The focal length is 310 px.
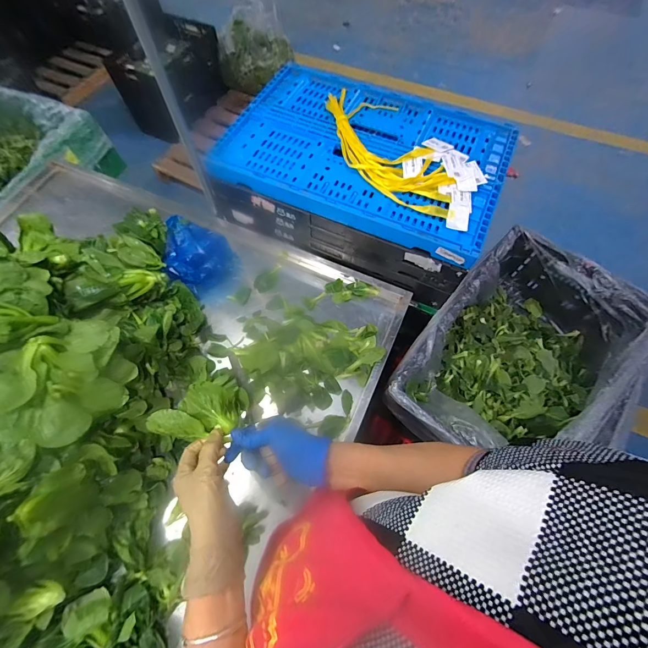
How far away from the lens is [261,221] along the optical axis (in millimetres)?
741

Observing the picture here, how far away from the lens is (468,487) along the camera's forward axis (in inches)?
9.23

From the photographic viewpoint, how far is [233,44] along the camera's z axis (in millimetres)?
1685

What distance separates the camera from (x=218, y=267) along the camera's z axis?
724 mm

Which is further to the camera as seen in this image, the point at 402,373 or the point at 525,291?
the point at 525,291

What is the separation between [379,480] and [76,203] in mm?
987

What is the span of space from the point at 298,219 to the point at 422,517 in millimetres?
592

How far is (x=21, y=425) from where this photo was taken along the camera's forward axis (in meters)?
0.386

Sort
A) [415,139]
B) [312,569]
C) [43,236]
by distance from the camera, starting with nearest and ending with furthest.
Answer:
[312,569] < [43,236] < [415,139]

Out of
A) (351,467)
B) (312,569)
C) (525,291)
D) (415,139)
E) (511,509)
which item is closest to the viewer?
(511,509)

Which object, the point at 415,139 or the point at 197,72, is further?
the point at 197,72

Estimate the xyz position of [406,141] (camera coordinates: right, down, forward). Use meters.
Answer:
(0.178, -0.394, 0.677)

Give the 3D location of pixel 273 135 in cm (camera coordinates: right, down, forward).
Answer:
(-11.1, -41.8, 69.2)

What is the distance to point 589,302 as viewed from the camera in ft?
2.519

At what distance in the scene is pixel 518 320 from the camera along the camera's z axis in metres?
0.849

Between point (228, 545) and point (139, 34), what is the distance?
2.326 feet

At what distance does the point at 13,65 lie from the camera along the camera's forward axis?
1.668m

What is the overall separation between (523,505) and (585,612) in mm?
55

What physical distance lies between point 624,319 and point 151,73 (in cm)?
236.8

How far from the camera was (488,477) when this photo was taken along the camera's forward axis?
0.232m

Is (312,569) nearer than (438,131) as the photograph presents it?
Yes

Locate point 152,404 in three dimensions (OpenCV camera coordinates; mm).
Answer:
(-303, 141, 553)

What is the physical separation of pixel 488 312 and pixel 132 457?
2.898 feet
